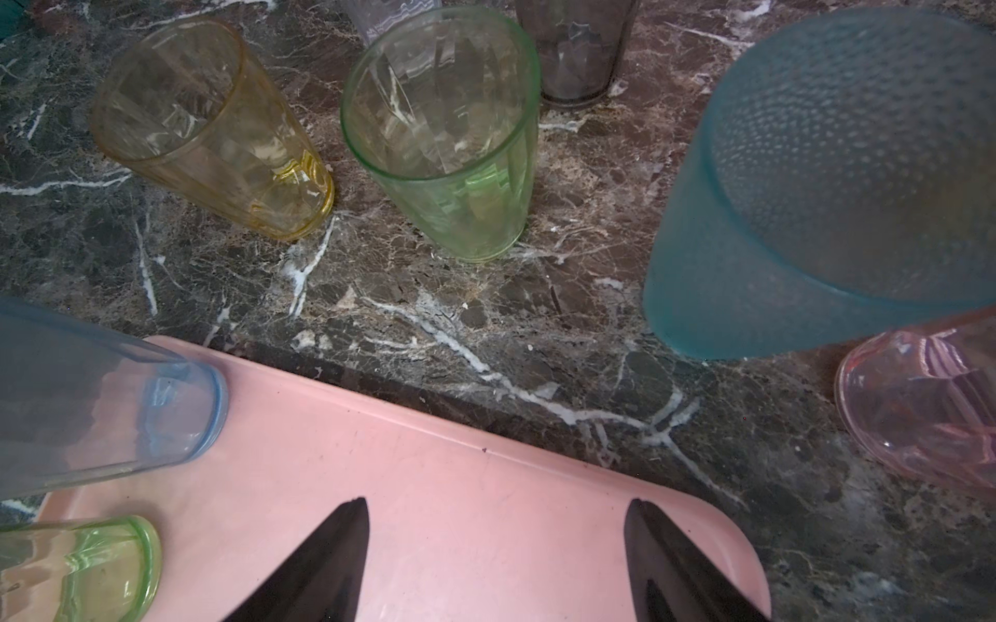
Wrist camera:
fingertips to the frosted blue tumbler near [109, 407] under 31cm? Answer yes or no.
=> yes
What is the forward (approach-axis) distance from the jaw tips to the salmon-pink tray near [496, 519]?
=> around 5.5cm
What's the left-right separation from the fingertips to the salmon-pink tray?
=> 0.3cm right
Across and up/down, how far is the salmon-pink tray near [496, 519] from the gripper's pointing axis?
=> 0.3cm right, 7.6cm down
